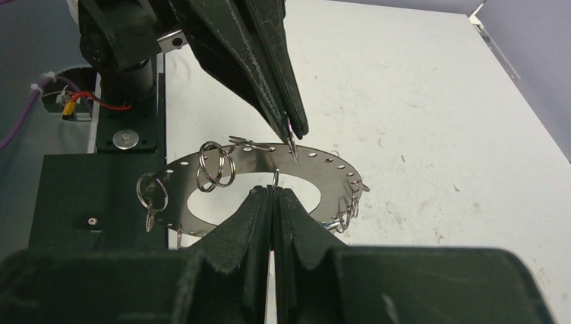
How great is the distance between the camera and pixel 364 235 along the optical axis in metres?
0.429

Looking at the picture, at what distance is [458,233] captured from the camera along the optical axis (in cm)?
47.0

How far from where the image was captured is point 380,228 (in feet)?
1.446

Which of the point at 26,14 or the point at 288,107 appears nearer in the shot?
the point at 288,107

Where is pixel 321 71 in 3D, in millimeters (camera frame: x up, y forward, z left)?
(156, 569, -62)

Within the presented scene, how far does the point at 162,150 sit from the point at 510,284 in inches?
16.66

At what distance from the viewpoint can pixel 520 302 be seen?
0.102 feet

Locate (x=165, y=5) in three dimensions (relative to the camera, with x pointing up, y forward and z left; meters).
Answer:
(0.082, 0.169, 0.063)

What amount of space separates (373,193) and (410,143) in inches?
5.00

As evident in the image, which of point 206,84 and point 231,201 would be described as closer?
point 231,201

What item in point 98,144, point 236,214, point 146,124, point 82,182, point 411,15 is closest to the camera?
point 236,214

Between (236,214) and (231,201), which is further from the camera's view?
(231,201)

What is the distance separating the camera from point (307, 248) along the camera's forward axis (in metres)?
0.080

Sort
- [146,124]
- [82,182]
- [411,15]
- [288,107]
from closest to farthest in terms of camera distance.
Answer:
[288,107]
[82,182]
[146,124]
[411,15]

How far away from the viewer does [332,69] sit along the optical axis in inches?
22.83

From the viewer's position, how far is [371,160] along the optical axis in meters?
0.497

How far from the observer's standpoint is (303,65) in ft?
1.854

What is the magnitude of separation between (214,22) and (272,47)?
1.06 inches

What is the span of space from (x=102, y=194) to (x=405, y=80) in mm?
533

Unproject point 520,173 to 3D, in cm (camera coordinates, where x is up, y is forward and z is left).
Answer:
(-2.0, 56.6, -40.1)

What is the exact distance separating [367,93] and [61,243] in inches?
19.16

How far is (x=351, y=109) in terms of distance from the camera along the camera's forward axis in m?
0.542

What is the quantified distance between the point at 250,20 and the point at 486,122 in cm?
61.1
